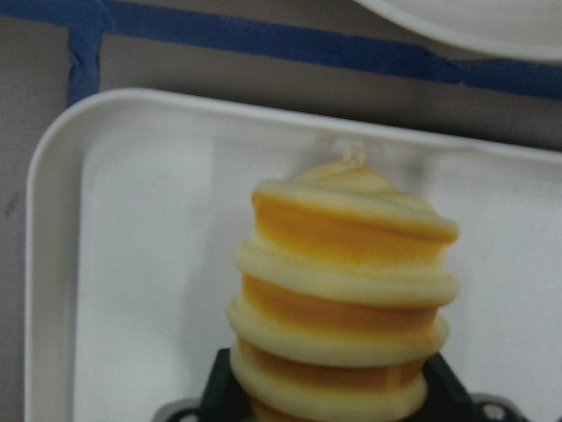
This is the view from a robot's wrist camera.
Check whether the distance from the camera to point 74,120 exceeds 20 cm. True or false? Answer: False
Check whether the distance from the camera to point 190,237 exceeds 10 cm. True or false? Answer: True
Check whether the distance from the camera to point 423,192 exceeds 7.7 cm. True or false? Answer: True
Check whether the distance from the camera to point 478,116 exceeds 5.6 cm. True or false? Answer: True
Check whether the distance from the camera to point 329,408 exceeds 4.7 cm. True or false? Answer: True
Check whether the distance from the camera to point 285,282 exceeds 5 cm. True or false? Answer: True
